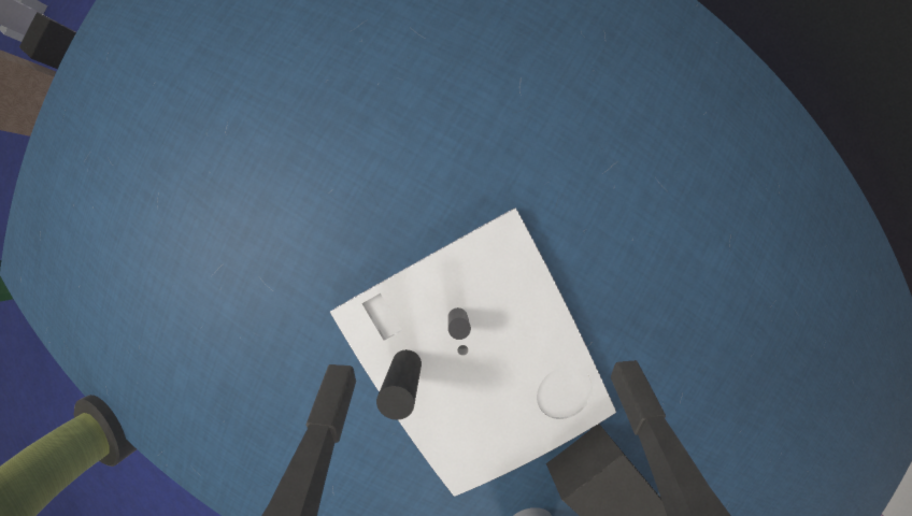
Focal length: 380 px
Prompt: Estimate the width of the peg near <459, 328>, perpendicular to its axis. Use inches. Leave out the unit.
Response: 0.6

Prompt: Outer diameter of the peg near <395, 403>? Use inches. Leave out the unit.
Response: 0.9

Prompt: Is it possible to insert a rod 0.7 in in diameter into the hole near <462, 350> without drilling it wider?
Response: No.

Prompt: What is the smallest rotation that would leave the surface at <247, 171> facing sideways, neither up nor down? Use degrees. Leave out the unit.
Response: 90

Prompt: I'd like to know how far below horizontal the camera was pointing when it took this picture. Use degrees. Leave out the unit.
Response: 86

